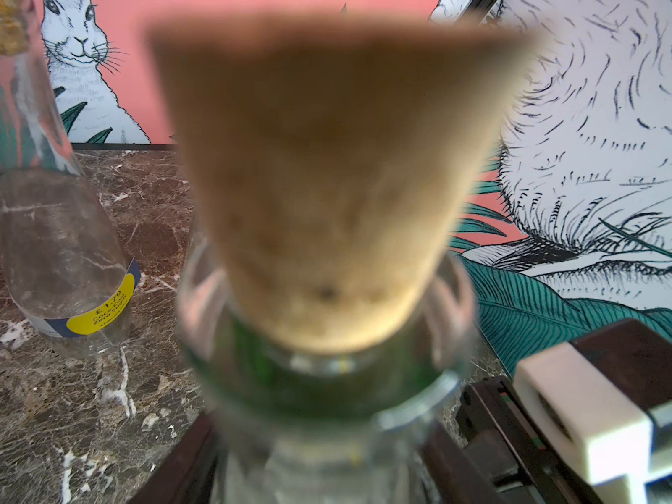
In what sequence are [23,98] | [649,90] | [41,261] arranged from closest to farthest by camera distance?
[23,98] → [41,261] → [649,90]

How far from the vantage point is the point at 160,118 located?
456 millimetres

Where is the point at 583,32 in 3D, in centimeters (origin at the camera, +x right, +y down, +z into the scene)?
(41.8, -35.0, 50.4)

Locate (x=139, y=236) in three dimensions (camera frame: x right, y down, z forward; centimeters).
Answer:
(-27.6, -2.1, 37.6)

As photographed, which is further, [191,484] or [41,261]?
[41,261]

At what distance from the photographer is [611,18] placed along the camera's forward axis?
1.566 ft

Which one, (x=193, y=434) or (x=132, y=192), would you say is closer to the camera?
(x=193, y=434)

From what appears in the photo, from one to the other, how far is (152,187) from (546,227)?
72.6cm

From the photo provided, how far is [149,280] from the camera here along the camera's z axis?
35.6 cm

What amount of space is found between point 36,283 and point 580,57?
0.778 m

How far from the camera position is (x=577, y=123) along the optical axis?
1.742ft

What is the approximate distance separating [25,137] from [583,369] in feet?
0.781

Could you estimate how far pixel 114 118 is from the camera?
0.415 metres

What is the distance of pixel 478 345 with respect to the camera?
627 millimetres

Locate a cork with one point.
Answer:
[334, 174]

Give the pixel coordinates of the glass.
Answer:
(323, 458)

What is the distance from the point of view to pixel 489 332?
0.715 metres

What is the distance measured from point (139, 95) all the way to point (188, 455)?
0.515 metres

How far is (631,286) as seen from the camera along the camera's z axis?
0.524 metres
